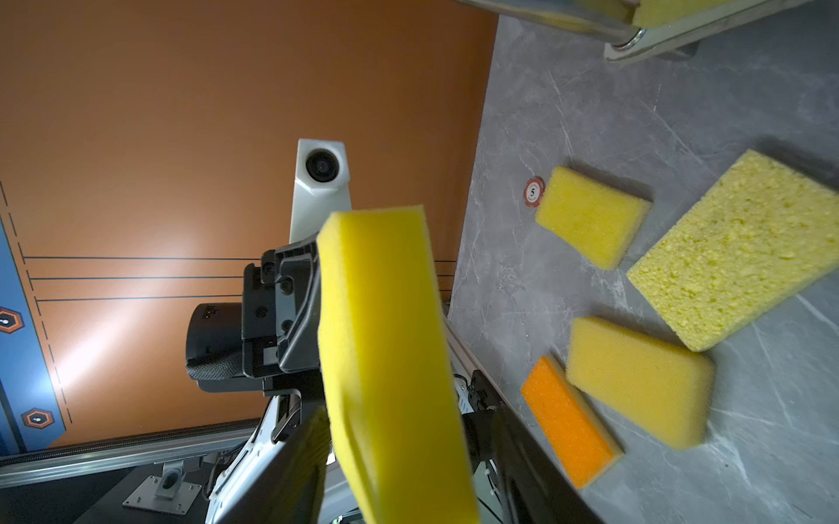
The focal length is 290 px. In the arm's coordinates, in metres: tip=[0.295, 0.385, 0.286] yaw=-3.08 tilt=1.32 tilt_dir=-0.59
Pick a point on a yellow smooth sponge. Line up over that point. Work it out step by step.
Yellow smooth sponge: at (639, 374)
Spot straight below the gripper: (835, 364)
Offset right in the image ≈ -0.098 m
Offset up in the image ≈ -0.023 m
Image right, in the arm's axes = (cos(yaw), sin(yaw)) = (cos(-3.08), sin(-3.08)) = (-0.998, -0.062)
Image up, in the arm's axes = (-sin(yaw), cos(yaw)) = (0.062, -0.998)
Move = offset right × image right + offset up × image up = -0.098 × (-0.998, -0.062) + (-0.023) × (0.062, -0.998) = (0.096, 0.029) m
New position = tip + move = (0.295, 0.385) + (0.096, 0.029) = (0.391, 0.414) m
Length of the move = √(0.096² + 0.029²) = 0.100 m
Lined up before the move (within 0.02 m)? 0.100 ≥ 0.02, so no
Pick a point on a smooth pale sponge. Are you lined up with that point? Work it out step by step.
Smooth pale sponge: at (592, 215)
Spot straight below the gripper: (835, 364)
Offset right in the image ≈ -0.128 m
Offset up in the image ≈ 0.120 m
Image right, in the arm's axes = (cos(yaw), sin(yaw)) = (cos(-3.08), sin(-3.08)) = (-0.998, -0.062)
Image up, in the arm's axes = (-sin(yaw), cos(yaw)) = (0.062, -0.998)
Move = offset right × image right + offset up × image up = -0.128 × (-0.998, -0.062) + 0.120 × (0.062, -0.998) = (0.135, -0.112) m
New position = tip + move = (0.295, 0.385) + (0.135, -0.112) = (0.430, 0.273) m
Length of the move = √(0.135² + (-0.112)²) = 0.175 m
Lined up (within 0.02 m)? 0.175 ≥ 0.02, so no
